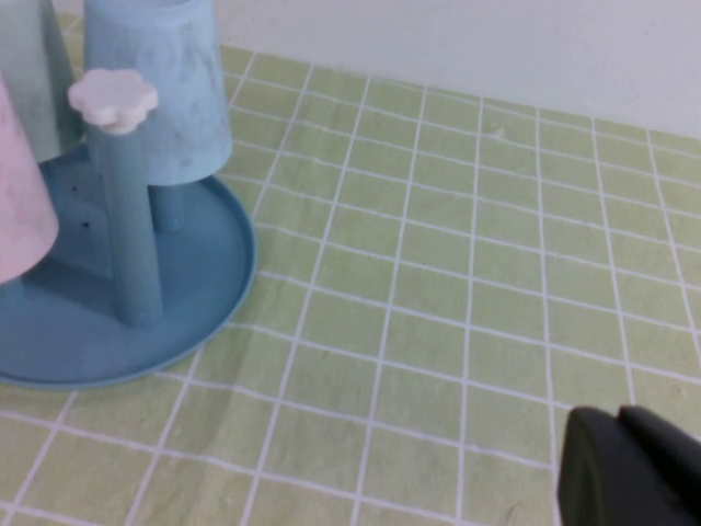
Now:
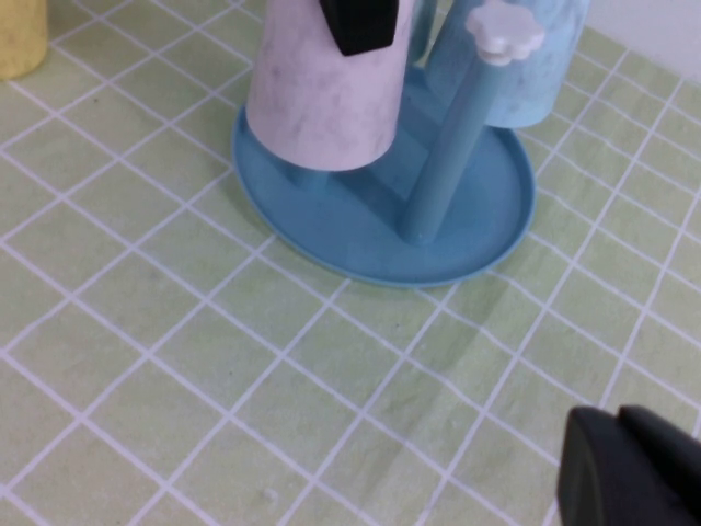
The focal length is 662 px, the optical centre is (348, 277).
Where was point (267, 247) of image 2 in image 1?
out of view
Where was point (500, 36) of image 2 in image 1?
[106, 107]
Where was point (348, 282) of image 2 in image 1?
[75, 394]
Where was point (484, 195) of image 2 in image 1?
[206, 249]
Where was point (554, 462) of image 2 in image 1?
[344, 494]
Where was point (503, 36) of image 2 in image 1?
[109, 106]
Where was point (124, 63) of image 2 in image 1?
out of view
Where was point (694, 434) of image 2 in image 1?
[463, 408]
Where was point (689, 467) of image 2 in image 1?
on the gripper
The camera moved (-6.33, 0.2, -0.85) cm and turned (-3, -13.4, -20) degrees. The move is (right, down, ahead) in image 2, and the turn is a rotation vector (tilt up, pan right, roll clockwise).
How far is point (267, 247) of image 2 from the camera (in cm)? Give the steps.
Match in image 1: out of view, so can't triangulate
Estimated depth ≈ 36.0 cm
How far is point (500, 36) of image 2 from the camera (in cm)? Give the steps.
Match in image 1: (106, 107)
Lens distortion: small
With the camera's turn undone = (106, 107) rotated by (3, 13.4, 20) degrees = (340, 34)
Parallax in x = 340 - 500 = -160 px
Pixels from centre = 340 - 348 = -8 px
Depth = (focal length · move right - pixels from centre · move ahead) / parallax = (662 · (-6.33) - (-8) · (-0.85)) / (-160) = (-4190.46 - 6.8) / (-160) = -4197.26 / (-160) = 26.2 cm
